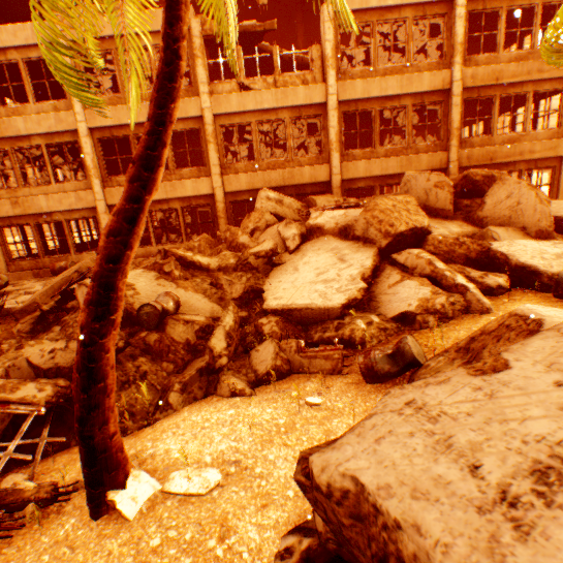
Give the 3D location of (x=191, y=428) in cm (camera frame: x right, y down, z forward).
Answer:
(-119, 194, 424)

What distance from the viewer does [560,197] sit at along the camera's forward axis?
1522 cm

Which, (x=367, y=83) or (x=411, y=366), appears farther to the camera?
(x=367, y=83)

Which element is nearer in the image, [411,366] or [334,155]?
[411,366]

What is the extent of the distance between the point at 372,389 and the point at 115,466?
3750 mm

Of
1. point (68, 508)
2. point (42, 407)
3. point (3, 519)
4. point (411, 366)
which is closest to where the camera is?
point (3, 519)

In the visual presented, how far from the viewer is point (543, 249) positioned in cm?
727

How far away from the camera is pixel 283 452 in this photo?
375 centimetres

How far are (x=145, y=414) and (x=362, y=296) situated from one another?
467cm

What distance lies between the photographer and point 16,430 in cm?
434

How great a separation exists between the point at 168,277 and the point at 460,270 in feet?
22.3

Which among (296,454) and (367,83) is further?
(367,83)

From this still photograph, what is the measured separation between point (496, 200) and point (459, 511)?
1086cm

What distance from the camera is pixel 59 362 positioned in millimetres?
4843

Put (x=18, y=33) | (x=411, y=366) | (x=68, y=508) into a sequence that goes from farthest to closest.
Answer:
1. (x=18, y=33)
2. (x=411, y=366)
3. (x=68, y=508)

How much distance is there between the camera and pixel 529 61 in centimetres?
1386

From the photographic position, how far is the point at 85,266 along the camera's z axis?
925cm

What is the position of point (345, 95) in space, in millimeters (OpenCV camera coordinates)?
(2531, -7409, 13661)

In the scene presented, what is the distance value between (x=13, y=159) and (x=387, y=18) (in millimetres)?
15893

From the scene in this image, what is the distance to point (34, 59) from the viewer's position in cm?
1279

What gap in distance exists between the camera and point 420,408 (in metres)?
1.65

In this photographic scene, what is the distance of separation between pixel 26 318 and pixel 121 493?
634 centimetres

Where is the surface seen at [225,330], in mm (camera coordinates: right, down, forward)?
(-1065, 927, 6177)
